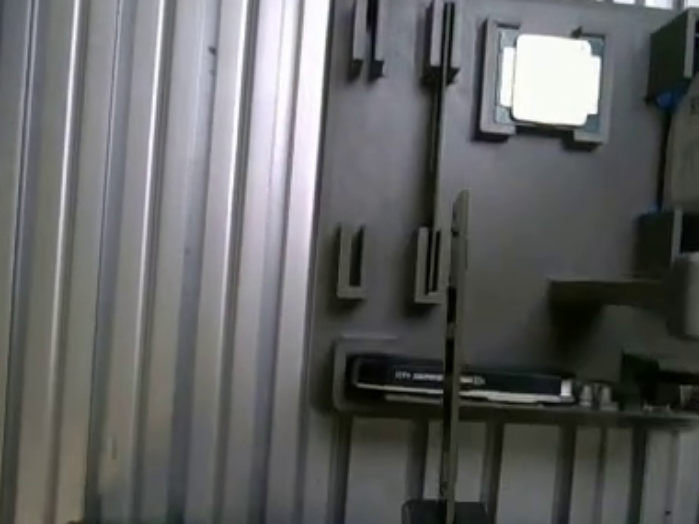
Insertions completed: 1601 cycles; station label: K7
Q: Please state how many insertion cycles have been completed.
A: A total of 1601 insertion cycles have been completed.
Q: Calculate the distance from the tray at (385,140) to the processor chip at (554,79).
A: Around 87 mm.
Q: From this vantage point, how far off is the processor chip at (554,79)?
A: Somewhere near 353 mm.
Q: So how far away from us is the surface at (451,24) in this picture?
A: About 343 mm from the camera.
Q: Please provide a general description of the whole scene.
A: The view shows a dark grey fixture with several raised holders and slots, positioned beside a ridged, silvery surface. A squarish component with a very bright top sits in a holder near the top, and a long dark item rests in a recess lower down. Part of another object is visible at the right edge.
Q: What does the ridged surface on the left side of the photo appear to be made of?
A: The ridged surface appears to be made of metal.
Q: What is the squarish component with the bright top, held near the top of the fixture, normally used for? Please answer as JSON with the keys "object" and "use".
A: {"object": "computer processor", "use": "executing instructions and performing calculations in a computer"}
